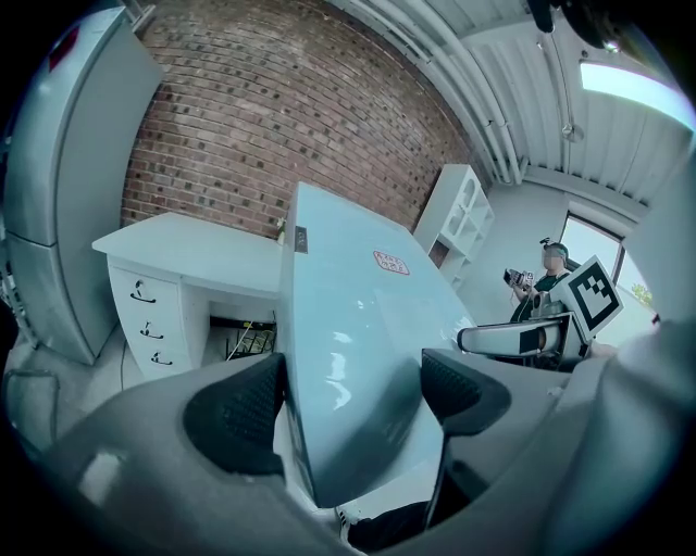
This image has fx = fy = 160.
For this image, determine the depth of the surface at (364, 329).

9.3 centimeters

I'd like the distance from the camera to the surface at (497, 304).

145.1 centimeters

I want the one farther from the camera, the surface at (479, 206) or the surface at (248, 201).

the surface at (479, 206)

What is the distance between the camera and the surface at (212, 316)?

93.7 centimeters

